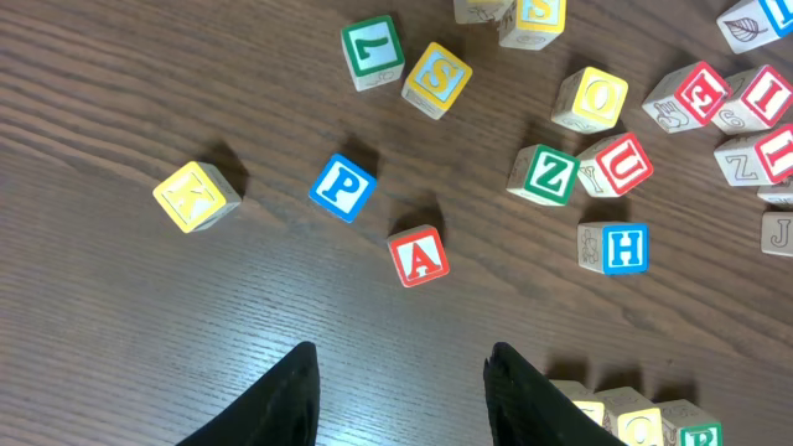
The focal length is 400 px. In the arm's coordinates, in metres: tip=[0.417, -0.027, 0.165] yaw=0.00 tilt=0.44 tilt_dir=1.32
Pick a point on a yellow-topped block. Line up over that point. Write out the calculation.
Yellow-topped block: pixel (196, 197)
Going straight down, the gripper lands at: (367, 265)
Gap right in the image: about -0.098 m
Gap up in the image: about 0.042 m
Image right, in the arm's axes = (cos(yaw), sin(yaw)) = (cos(0.00), sin(0.00)) = (1.000, 0.000)
Image up, in the arm's axes = (-sin(yaw), cos(yaw)) = (0.000, 1.000)
Move = gap right * image right + gap up * image up = -0.098 * (1.000, 0.000) + 0.042 * (0.000, 1.000) = (-0.098, 0.042) m
New position = tip + move = (0.417, -0.027) + (-0.098, 0.042) = (0.319, 0.015) m
Length of the move = sqrt((-0.098)^2 + 0.042^2) = 0.107 m
Lined up already (within 0.02 m)? 0.107 >= 0.02, so no
